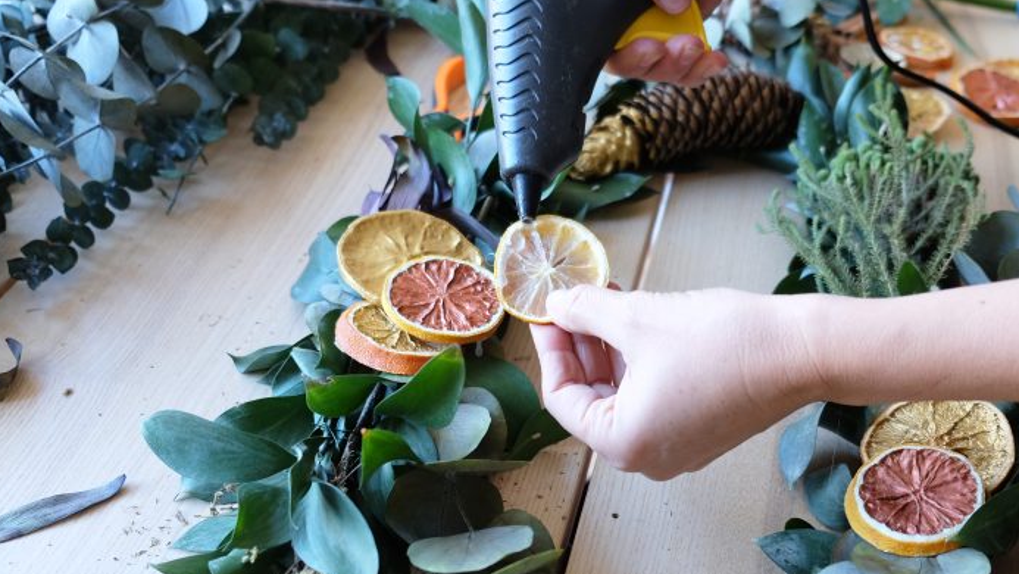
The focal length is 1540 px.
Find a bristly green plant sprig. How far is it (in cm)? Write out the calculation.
Location: (881, 200)
Opposite edges: (859, 295), (887, 74)
Apparent size = sqrt((887 - 859)**2 + (295 - 74)**2) = 223 px
Physical size ~ 10.2 cm
Distance = focal length * physical size / apparent size = 1540 * 10.2 / 223 = 70.4 cm
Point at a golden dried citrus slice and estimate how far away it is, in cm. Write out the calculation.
Location: (949, 434)
Opposite edges: (869, 424), (1015, 445)
Apparent size = sqrt((1015 - 869)**2 + (445 - 424)**2) = 148 px
Physical size ~ 6.0 cm
Distance = focal length * physical size / apparent size = 1540 * 6.0 / 148 = 62.4 cm
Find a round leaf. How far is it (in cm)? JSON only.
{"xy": [924, 570], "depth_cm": 58.4}
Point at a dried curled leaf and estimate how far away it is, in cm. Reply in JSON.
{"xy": [22, 521], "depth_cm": 61.9}
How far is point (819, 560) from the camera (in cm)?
61.0
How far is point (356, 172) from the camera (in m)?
0.80
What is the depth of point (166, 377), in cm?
68.1
